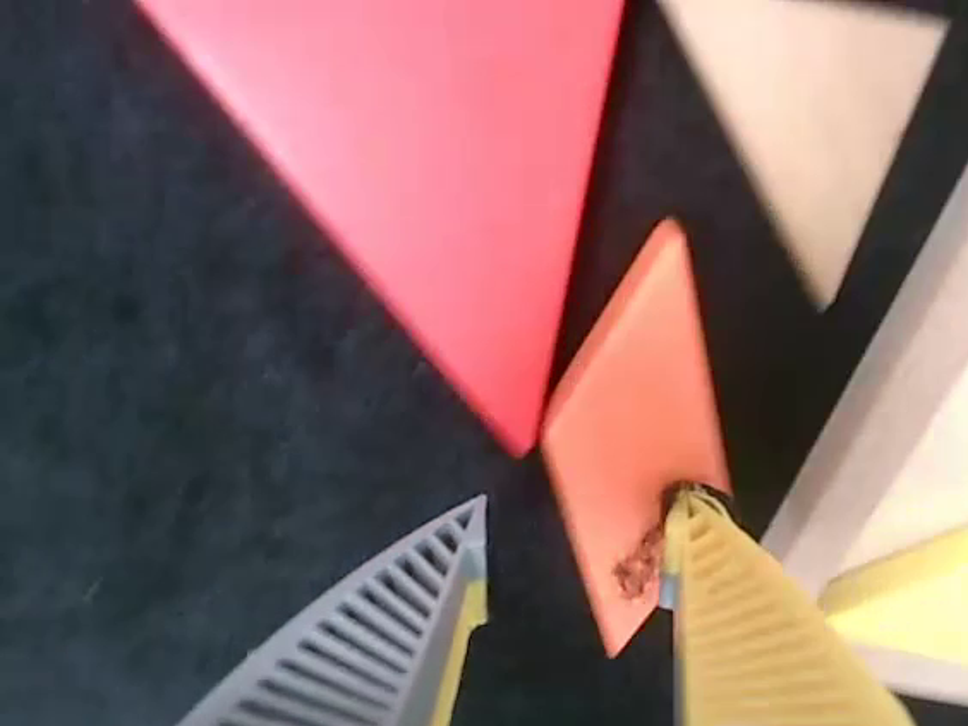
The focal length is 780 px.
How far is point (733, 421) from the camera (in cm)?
11.8
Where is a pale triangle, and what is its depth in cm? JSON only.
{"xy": [809, 122], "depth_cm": 9.6}
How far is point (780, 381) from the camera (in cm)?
11.4
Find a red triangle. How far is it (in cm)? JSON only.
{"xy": [414, 172], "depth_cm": 9.8}
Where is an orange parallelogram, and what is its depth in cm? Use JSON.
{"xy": [627, 431], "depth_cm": 11.9}
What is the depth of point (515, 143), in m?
0.097
